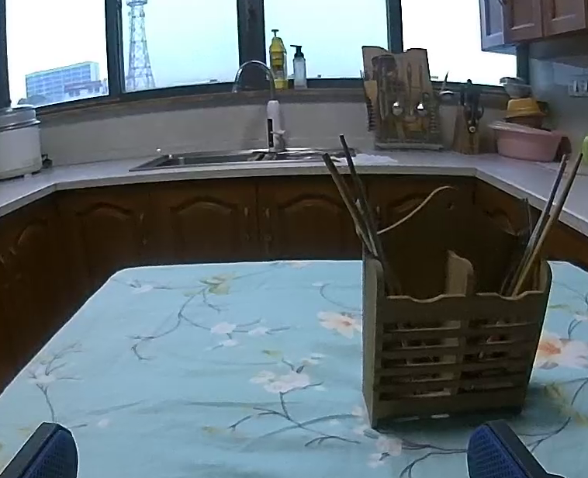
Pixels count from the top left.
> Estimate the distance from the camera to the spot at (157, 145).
2.03 m
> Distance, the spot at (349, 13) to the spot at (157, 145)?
1.07 m
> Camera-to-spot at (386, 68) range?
1.76 m
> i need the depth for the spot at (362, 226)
0.38 m
